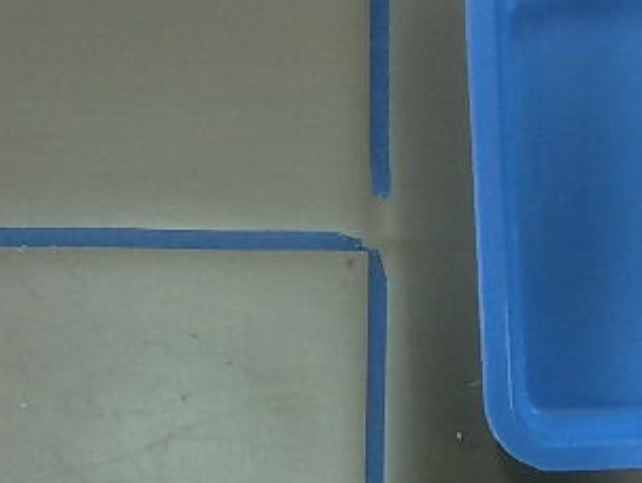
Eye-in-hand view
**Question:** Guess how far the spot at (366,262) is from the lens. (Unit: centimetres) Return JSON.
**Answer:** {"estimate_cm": 52.0}

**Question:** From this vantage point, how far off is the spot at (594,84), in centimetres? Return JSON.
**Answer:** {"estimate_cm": 50.8}

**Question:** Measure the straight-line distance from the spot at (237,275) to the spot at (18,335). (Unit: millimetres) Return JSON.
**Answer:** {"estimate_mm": 120}

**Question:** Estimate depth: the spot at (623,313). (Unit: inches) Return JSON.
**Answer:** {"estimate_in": 20.1}

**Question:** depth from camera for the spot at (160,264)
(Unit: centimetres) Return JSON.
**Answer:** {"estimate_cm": 52.7}

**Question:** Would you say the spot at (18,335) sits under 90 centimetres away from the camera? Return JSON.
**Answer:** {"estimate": true}

